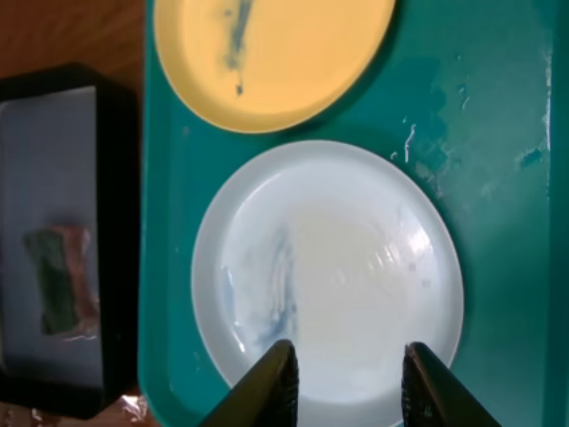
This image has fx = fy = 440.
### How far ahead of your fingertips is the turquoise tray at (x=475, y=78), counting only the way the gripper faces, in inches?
7.5 inches

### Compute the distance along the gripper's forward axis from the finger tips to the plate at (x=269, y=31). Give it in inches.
10.0 inches

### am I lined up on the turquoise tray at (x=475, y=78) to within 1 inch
no

